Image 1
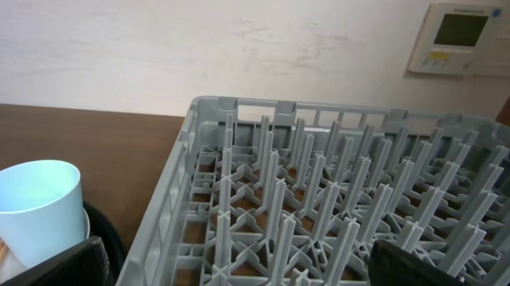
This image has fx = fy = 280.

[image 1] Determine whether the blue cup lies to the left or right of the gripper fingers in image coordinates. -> left
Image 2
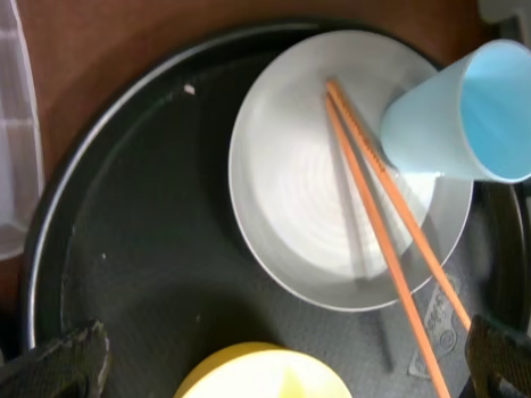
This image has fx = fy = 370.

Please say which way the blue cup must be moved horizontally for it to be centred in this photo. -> left
